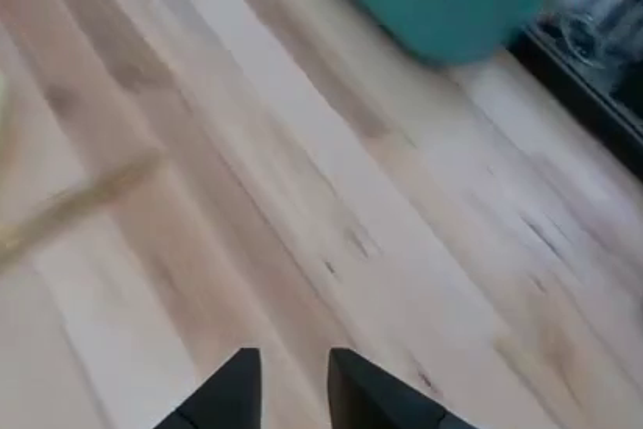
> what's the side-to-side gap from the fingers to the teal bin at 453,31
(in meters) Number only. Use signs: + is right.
0.138
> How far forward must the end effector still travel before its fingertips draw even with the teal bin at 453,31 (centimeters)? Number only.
31.9
